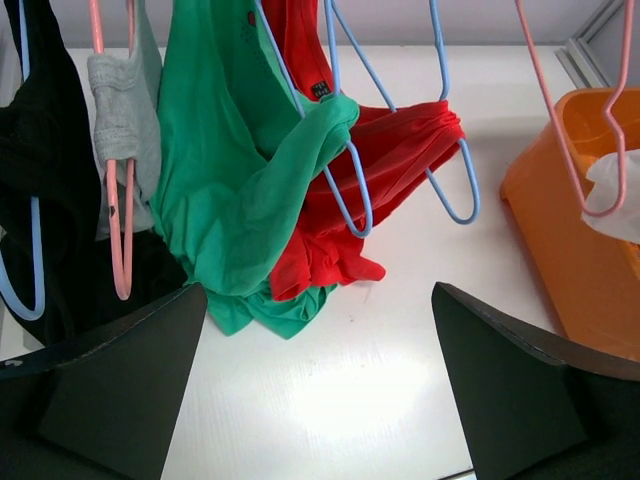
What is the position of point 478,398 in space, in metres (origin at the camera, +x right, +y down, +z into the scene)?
(0.043, 0.042, 0.108)

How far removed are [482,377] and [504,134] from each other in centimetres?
70.3

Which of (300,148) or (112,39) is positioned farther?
(112,39)

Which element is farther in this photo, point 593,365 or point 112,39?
point 112,39

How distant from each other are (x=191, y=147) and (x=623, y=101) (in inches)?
23.92

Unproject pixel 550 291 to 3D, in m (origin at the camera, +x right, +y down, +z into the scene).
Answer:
(0.329, 0.065, 0.560)

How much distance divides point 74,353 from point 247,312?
41.1 cm

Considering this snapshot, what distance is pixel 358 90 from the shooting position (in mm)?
684

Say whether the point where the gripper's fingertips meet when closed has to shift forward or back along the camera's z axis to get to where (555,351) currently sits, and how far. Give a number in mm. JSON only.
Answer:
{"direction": "back", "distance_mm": 67}

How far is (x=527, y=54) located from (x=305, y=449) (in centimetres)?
85.8

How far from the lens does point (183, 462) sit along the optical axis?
1.383ft

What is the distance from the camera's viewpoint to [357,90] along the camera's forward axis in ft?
2.241

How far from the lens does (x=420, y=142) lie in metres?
0.251

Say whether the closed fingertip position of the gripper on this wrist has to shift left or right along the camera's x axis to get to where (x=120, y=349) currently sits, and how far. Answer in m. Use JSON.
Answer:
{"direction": "left", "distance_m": 0.044}

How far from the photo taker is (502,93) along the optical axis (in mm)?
748

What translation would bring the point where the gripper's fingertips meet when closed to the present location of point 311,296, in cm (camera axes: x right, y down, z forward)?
(-1.2, 4.6, 34.3)

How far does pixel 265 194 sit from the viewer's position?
0.976 feet

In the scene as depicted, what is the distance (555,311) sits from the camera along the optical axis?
22.56 inches

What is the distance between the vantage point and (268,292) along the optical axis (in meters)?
0.475

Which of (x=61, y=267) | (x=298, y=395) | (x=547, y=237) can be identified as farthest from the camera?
(x=547, y=237)

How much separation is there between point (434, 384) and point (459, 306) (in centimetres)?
42.2

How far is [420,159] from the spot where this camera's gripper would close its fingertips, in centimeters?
15.3

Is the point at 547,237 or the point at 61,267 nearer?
the point at 61,267

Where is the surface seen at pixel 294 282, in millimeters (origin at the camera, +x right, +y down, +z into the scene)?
(-31, 40, 433)

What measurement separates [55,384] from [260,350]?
427 mm

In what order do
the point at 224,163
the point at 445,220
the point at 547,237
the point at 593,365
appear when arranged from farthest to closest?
1. the point at 445,220
2. the point at 547,237
3. the point at 224,163
4. the point at 593,365

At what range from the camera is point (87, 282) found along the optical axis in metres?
0.378
